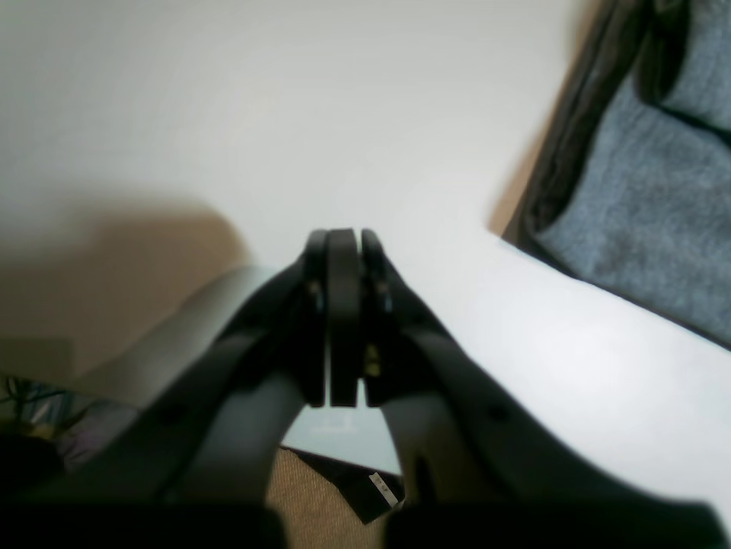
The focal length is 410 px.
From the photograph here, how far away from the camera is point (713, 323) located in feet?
0.583

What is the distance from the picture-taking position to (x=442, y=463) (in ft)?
0.227

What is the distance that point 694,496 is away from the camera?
0.181 metres

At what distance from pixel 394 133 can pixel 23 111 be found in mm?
137

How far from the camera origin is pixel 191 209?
0.493 ft

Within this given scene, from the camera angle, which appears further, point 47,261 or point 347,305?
point 47,261

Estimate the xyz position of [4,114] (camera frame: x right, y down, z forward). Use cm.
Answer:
(-13.1, -5.8, 14.1)

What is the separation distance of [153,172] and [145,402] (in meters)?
0.085

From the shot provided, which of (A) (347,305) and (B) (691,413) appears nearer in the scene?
(A) (347,305)

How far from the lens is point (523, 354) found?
17.0cm

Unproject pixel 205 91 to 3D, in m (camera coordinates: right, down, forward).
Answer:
(-0.060, -0.068, 0.152)

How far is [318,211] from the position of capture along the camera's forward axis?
157 mm

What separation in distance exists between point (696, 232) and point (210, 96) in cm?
20.1

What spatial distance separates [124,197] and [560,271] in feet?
0.562

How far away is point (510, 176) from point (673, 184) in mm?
68

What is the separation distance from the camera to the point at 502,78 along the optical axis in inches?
6.65

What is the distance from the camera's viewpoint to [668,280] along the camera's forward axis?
6.87 inches

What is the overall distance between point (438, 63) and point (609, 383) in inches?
5.76

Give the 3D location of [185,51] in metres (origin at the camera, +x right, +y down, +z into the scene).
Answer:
(-0.067, -0.083, 0.151)

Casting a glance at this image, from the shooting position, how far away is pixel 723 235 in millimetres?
179
